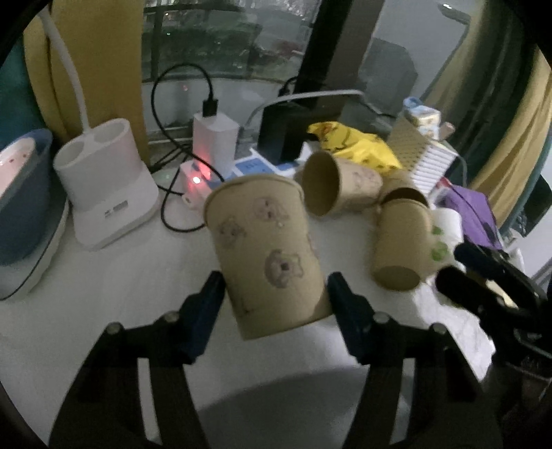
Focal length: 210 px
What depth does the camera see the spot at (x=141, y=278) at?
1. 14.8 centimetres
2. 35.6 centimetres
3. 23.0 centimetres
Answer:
1.
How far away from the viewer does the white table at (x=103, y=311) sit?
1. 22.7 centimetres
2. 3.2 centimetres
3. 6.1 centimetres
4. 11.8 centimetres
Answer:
4.
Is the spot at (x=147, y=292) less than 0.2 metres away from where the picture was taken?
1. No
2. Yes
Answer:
2.
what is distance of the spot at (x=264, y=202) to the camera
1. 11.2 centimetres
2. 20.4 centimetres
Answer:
1.
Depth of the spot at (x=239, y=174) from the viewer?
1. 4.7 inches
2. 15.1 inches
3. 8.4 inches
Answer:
3.
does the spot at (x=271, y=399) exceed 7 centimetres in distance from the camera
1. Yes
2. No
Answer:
1.
